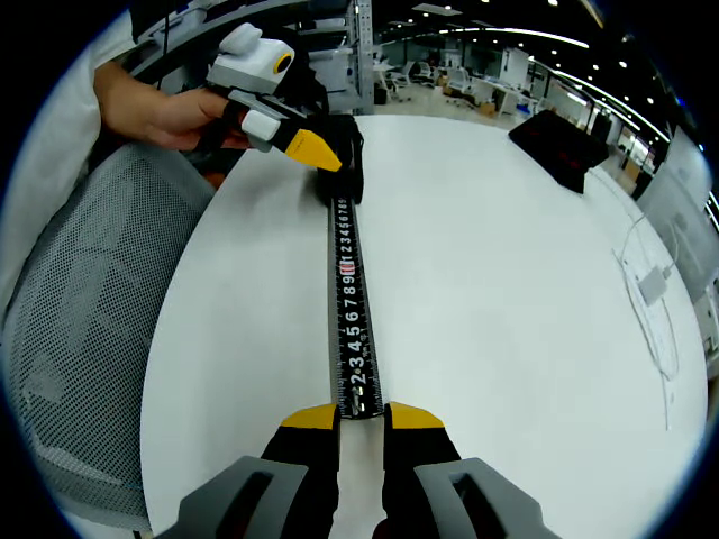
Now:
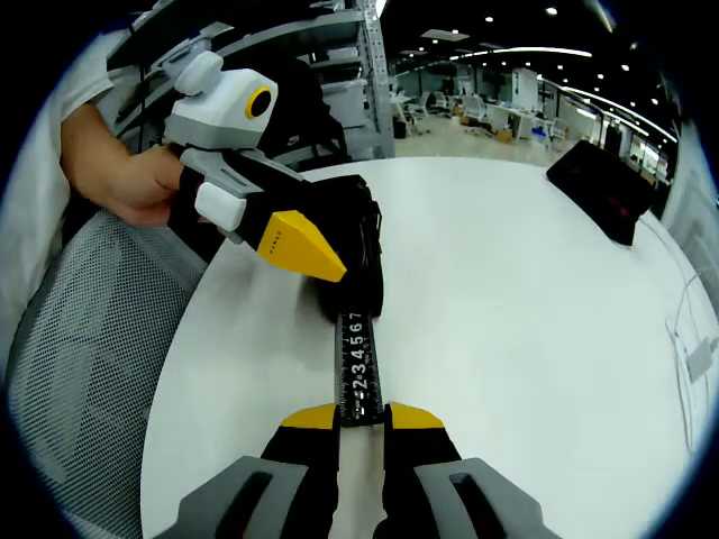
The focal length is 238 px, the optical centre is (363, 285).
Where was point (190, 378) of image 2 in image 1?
[207, 263]
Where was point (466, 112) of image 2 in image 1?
[450, 83]
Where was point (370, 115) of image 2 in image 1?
[352, 81]
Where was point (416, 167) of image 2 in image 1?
[393, 122]
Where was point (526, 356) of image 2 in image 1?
[473, 233]
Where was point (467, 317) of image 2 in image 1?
[427, 208]
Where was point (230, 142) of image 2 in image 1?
[260, 88]
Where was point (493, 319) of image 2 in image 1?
[447, 211]
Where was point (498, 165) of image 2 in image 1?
[466, 125]
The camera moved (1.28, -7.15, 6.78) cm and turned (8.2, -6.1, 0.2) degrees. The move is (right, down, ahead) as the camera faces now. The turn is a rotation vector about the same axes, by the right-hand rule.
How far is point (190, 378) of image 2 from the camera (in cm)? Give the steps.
In image 1: (207, 263)
Lens distortion: too large to triangulate
Estimated depth ≈ 15.2 cm
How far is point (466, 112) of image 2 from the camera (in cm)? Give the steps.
In image 1: (450, 83)
Lens distortion: too large to triangulate
Estimated depth ≈ 317.1 cm
